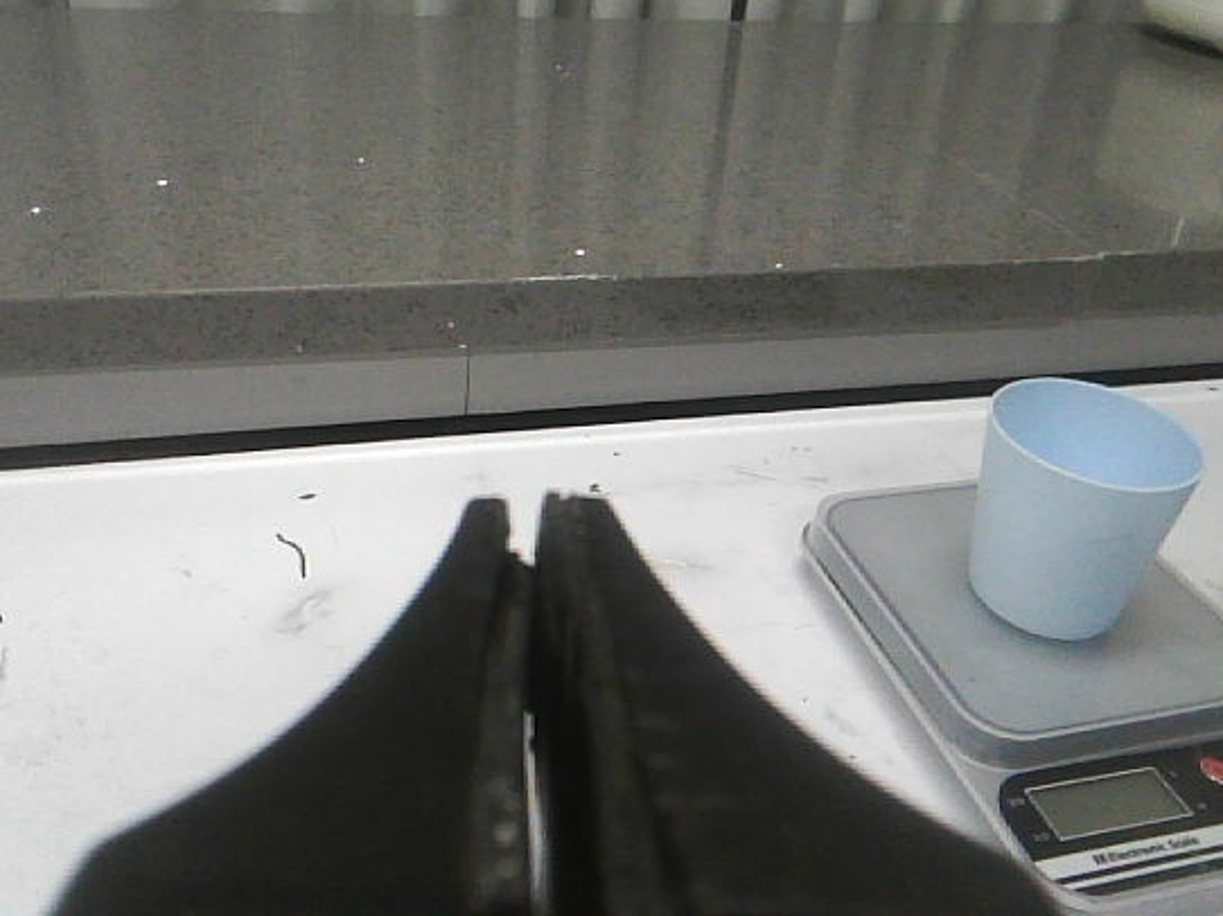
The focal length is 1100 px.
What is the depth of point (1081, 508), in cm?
40.2
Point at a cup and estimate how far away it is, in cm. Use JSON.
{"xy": [1115, 447], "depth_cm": 44.3}
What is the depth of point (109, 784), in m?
0.40
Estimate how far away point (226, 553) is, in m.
0.52
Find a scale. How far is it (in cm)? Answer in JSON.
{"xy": [1106, 752], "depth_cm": 41.0}
